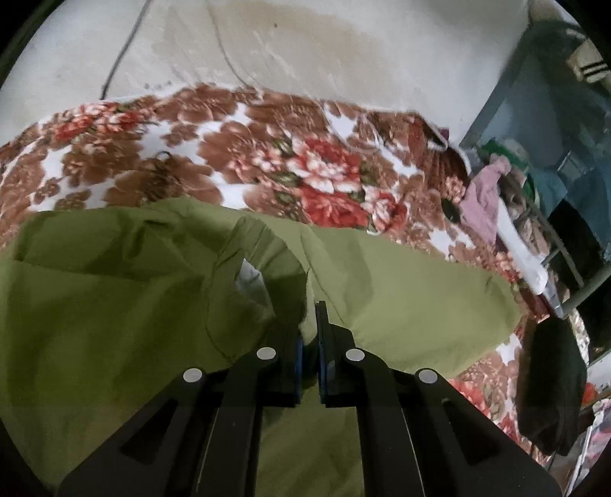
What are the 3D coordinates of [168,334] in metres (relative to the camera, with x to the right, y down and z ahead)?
(-0.144, 0.084, 0.197)

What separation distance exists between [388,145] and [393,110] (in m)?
0.168

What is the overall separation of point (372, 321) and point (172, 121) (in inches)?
22.23

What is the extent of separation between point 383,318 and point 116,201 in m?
0.450

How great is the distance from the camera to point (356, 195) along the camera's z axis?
0.484 meters

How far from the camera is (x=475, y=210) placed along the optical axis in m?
0.646

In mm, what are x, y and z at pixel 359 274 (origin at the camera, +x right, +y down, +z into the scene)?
(73, 32, 332)

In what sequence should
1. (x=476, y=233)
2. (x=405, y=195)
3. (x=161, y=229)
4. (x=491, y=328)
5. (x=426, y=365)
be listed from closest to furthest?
1. (x=161, y=229)
2. (x=426, y=365)
3. (x=491, y=328)
4. (x=405, y=195)
5. (x=476, y=233)

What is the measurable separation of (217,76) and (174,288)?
1.819 ft

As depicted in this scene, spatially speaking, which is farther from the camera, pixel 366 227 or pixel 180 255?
pixel 366 227

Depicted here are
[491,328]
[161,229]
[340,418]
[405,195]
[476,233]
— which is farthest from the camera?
[476,233]

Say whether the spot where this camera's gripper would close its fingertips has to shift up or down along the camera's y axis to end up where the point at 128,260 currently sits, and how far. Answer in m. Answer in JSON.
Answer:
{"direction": "up", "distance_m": 0.026}

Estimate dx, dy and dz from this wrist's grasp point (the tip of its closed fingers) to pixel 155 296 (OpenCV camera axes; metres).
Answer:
(-0.162, 0.012, 0.076)

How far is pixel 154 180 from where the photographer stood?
0.336 m

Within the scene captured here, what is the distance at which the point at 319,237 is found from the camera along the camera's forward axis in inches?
14.26

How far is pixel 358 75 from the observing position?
544mm

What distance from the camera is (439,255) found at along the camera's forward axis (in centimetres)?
47.1

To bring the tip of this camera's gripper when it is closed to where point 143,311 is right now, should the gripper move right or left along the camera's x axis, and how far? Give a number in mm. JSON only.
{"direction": "left", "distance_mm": 174}

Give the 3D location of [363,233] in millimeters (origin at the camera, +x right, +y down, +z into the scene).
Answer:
(91, -32, 387)

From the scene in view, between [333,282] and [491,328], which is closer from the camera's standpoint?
[333,282]

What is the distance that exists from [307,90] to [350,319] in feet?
2.025

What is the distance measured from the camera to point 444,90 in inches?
24.33

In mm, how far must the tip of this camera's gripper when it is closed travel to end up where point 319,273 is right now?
183

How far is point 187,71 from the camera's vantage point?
0.403m

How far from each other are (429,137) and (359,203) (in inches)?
21.06

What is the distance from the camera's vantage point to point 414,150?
0.675m

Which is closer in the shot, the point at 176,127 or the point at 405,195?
the point at 176,127
